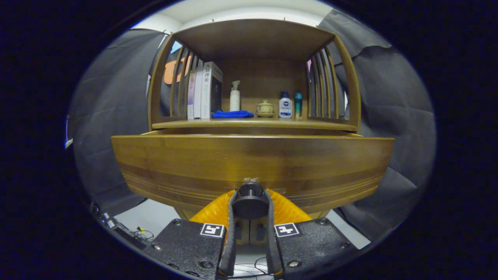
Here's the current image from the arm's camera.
**Question:** Judging by depth only, is the white spray bottle at (235,96) nearer to the viewer than the round dark drawer knob at (250,202)?
**Answer:** No

**Question:** Distance of the white pump bottle at (285,105) from the lens? Round it.
**Answer:** 21 in

**Question:** What's the z-distance of the small lidded ceramic jar at (264,108) from the camera? Round it.
**Answer:** 20 in

**Question:** Which is nearer to the camera, would you say: the point at (179,148) or the folded blue cloth at (233,114)?
**Answer:** The point at (179,148)

